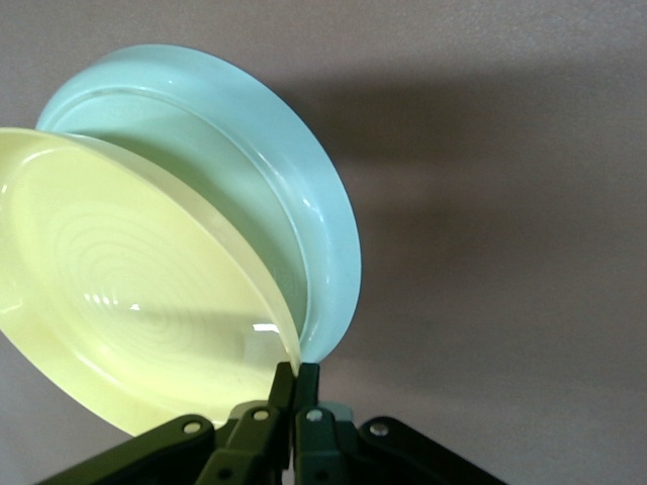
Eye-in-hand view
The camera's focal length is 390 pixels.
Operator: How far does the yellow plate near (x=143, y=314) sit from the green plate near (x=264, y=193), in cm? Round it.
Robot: 8cm
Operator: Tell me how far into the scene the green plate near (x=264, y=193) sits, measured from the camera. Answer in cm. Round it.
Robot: 15cm
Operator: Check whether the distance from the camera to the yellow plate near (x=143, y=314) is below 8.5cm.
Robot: no
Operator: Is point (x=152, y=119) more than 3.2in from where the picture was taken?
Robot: yes
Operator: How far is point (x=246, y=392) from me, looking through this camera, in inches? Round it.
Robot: 7in
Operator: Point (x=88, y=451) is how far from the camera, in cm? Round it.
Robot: 35cm
